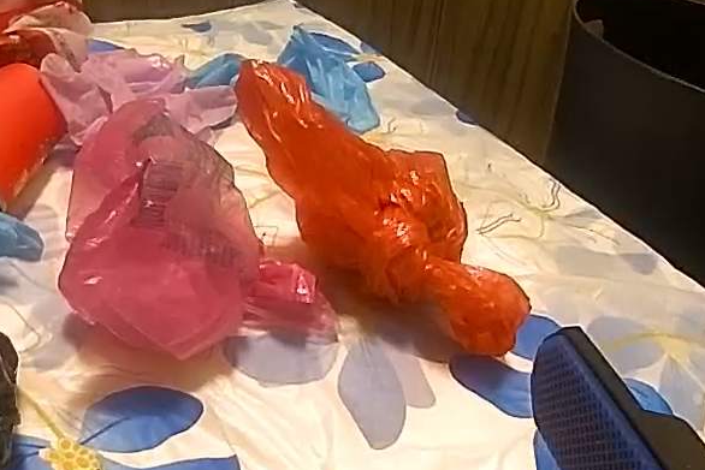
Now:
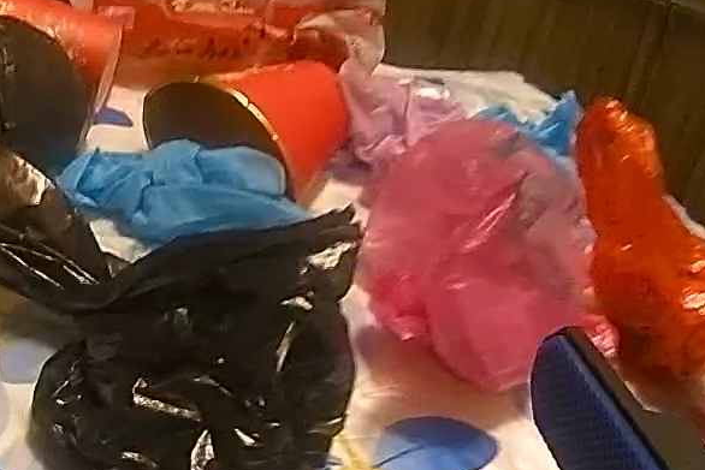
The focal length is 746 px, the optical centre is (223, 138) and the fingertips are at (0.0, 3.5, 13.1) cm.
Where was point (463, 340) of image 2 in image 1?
[119, 320]
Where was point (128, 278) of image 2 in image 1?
out of view
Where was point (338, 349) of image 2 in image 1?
out of view
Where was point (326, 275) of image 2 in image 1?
out of view
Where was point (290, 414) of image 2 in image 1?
out of view
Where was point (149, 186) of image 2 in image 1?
out of view
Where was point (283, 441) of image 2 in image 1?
out of view
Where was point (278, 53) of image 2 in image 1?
out of view
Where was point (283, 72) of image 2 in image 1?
out of view
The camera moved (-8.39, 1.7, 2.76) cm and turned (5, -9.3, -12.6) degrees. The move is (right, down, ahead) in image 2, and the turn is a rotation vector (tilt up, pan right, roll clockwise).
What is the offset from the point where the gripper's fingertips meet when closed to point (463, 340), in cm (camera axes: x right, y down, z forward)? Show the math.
In image 1: (119, 320)
Lens distortion: too large to triangulate
Depth by eye ≈ 21.7 cm
Right of the camera ≈ 7.5 cm
Down from the camera ≈ 6.3 cm
From the fingertips = (right, down, depth) - fingertips = (7.5, 6.3, 21.7) - (0.0, 3.5, 13.1) = (7.5, 2.8, 8.6) cm
Between the fingers? no
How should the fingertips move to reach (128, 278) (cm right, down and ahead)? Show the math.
In image 1: out of view, so can't triangulate
Depth by eye ≈ 20.3 cm
Right of the camera = (x - centre x) * depth / focal length = (128 - 223) * 20.3 / 746 = -2.6 cm
Down from the camera = (y - centre y) * depth / focal length = (278 - 138) * 20.3 / 746 = 3.8 cm
From the fingertips = (right, down, depth) - fingertips = (-2.6, 3.8, 20.3) - (0.0, 3.5, 13.1) = (-2.6, 0.3, 7.2) cm
Between the fingers? no
